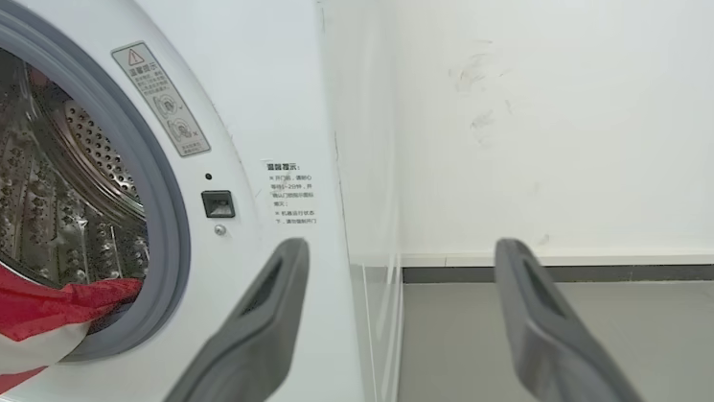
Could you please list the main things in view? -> Washing machine, fabric, wall, floor, gripper fingers
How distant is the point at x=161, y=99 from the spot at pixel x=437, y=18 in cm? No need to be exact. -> Roughly 61 cm.
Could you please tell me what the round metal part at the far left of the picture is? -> A perforated metal drum
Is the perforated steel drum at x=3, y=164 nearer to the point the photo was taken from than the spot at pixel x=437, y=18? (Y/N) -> Y.
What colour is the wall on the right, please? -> The wall is white.
